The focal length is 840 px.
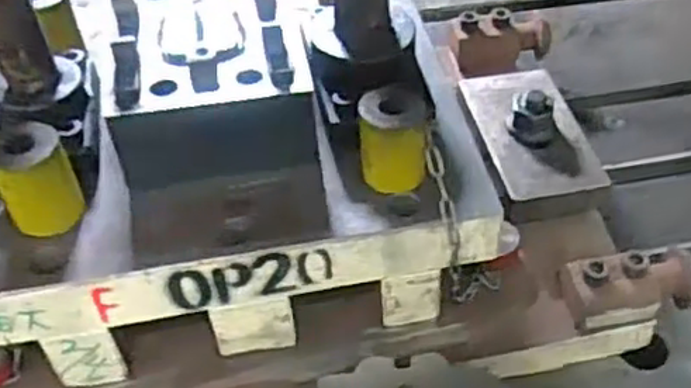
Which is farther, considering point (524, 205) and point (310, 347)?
point (524, 205)

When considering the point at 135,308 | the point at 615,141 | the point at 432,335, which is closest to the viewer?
the point at 135,308

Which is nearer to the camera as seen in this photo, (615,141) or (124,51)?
(124,51)

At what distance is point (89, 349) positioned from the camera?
55.0 cm

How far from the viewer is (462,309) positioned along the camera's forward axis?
24.02 inches

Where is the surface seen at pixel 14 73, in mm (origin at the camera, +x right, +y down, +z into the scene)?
(-204, -74, 570)

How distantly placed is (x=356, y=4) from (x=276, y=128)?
0.099 meters

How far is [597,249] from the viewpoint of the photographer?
0.644 meters

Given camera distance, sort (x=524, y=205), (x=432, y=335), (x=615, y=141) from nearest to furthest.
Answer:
(x=432, y=335), (x=524, y=205), (x=615, y=141)

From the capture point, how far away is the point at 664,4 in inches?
37.94

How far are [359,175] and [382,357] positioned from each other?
0.122 metres

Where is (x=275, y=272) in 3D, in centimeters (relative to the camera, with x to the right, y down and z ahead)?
(-4.2, 4.9, 53.1)

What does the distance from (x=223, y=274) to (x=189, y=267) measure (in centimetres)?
2.0

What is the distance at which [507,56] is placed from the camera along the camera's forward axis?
0.834 meters

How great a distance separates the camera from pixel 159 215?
0.546 meters

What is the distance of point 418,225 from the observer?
0.532 metres

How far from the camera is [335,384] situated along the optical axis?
21.18 inches

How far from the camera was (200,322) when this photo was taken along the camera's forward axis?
1.846 feet

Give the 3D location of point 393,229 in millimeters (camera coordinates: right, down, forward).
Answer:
(31, 23, 527)

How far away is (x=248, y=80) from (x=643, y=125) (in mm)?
505

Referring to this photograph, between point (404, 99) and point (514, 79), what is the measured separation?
0.826ft

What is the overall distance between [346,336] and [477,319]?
9.6 centimetres
